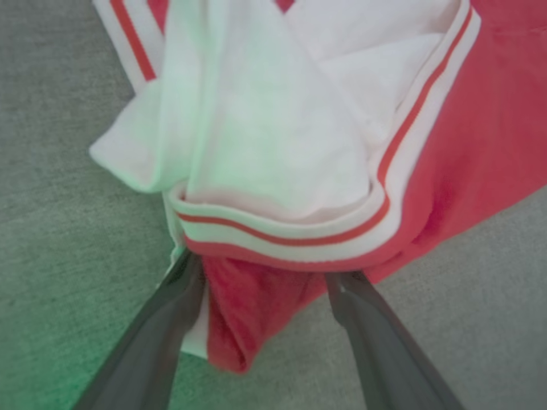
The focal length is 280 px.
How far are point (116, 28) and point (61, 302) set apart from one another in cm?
8.0

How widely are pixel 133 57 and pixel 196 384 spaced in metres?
0.10

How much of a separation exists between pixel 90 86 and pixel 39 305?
0.06 metres

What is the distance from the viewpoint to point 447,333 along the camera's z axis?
0.372ft

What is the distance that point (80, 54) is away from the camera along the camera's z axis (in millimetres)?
77

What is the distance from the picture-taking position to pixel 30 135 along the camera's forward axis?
0.236 feet

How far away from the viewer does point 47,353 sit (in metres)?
0.07

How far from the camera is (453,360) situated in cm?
11.5

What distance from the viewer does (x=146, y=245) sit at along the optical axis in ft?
0.26

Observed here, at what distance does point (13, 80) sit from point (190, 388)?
10.2 centimetres

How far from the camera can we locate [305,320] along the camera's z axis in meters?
0.09

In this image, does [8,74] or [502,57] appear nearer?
[8,74]

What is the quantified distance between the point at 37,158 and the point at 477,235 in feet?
0.53

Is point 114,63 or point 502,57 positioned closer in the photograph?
point 114,63

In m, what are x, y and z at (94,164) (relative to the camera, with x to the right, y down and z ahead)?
(-0.050, -0.011, 0.076)

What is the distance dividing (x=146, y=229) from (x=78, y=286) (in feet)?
0.07

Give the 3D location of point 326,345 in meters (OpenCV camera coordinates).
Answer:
(0.018, 0.048, 0.096)

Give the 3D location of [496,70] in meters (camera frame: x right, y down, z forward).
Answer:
(0.101, -0.061, 0.121)

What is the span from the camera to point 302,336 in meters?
0.09

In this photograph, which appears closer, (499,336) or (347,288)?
(347,288)

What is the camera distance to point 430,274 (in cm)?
11.1
